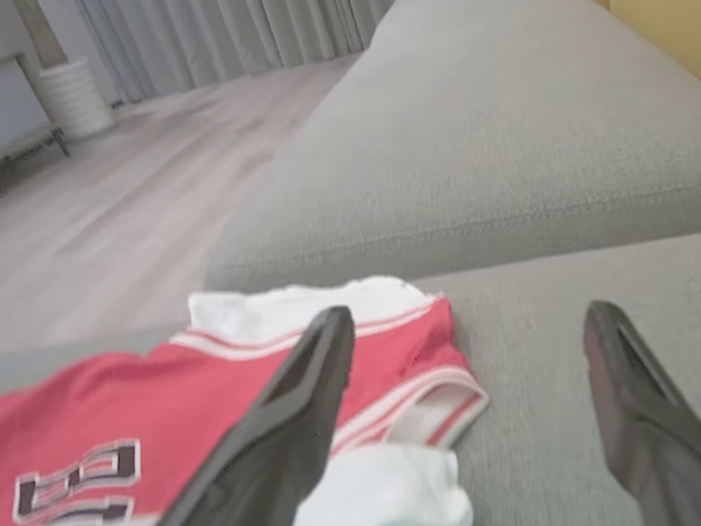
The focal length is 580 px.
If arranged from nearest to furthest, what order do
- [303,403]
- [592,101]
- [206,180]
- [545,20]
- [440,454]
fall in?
[303,403] < [440,454] < [592,101] < [545,20] < [206,180]

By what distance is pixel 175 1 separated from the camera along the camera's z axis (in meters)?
3.540

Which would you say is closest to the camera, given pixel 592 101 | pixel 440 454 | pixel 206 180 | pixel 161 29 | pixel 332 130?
pixel 440 454

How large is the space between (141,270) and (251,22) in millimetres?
2451

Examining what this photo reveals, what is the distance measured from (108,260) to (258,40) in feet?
7.622

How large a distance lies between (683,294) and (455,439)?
0.139 metres

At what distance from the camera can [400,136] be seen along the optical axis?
0.627m

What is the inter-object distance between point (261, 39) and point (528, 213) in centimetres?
338.7

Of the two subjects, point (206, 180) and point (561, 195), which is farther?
point (206, 180)

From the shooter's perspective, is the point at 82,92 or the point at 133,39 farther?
the point at 133,39

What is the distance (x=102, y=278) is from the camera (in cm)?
153.1

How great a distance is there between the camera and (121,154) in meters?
2.671

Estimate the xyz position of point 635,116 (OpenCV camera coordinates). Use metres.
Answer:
(0.268, -0.139, 0.511)

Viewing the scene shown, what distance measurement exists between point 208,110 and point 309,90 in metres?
0.541

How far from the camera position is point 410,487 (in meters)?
0.171

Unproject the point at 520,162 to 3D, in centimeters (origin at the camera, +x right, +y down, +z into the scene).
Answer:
(15.2, -9.1, 50.5)

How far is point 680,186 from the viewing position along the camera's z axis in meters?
0.434

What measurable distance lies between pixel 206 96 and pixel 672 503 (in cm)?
358.4

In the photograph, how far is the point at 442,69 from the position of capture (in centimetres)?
83.1

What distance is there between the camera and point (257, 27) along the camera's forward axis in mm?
3513

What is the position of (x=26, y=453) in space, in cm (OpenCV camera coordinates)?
(-14.7, 8.8, 29.3)

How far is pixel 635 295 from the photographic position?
27.0 cm

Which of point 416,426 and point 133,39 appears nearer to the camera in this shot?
point 416,426
